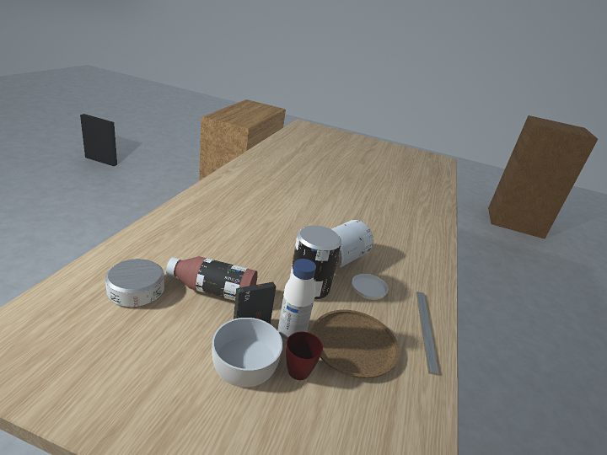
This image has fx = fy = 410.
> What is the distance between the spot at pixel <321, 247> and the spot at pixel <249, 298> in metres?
0.140 m
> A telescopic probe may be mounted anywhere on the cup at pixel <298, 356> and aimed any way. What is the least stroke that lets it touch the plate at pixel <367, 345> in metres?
0.016 m
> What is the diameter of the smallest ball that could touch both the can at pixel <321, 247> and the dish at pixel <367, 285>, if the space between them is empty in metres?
0.042 m
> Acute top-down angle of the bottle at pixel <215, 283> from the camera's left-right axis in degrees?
12 deg
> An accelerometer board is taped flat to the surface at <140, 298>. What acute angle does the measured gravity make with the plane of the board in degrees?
0 deg
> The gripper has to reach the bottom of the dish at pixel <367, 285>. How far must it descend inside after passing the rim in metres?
0.008 m
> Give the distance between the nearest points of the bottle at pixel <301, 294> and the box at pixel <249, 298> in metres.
0.019 m
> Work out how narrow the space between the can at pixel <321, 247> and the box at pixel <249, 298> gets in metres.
0.076 m
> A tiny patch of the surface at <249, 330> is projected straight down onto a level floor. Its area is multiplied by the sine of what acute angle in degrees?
8 deg
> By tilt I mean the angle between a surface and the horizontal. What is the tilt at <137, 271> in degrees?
0 deg
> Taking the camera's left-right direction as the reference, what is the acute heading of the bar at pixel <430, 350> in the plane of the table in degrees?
82 deg
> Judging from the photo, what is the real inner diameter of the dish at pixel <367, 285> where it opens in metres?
0.065 m
